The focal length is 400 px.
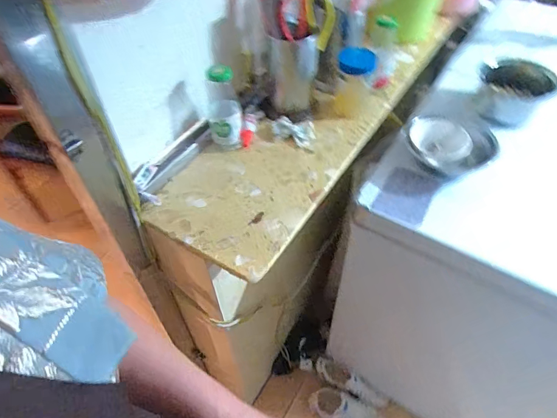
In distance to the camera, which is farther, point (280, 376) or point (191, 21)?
point (280, 376)

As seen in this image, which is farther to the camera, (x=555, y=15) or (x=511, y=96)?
(x=555, y=15)

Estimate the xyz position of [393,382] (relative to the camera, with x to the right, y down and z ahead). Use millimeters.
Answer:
(362, 546, 1251)

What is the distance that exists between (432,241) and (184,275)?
19.60 inches

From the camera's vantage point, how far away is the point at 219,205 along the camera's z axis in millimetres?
695

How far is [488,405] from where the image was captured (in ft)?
3.64

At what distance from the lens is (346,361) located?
1294 mm

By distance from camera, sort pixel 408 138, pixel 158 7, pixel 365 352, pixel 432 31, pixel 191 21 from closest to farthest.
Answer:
1. pixel 158 7
2. pixel 191 21
3. pixel 408 138
4. pixel 432 31
5. pixel 365 352

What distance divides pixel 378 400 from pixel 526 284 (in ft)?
2.45

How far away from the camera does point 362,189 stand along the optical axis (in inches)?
30.09

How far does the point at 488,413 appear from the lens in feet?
3.65

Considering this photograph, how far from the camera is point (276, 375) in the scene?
4.411 feet

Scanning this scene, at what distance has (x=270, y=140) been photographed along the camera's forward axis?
2.571 feet

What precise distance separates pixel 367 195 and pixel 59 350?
61.2cm

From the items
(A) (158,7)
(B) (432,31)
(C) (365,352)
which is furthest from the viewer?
(C) (365,352)

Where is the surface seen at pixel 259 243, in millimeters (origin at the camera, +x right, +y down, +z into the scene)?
(-30, 56, 633)

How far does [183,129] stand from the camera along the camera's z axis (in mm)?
774

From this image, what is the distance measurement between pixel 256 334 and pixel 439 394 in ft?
1.89

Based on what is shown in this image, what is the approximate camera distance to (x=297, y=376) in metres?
1.32

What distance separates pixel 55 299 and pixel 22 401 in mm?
54

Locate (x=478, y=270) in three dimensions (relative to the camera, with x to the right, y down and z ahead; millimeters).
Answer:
(365, 111, 725)

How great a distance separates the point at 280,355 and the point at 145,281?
2.202 feet

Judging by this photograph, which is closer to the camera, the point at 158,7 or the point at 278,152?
the point at 158,7
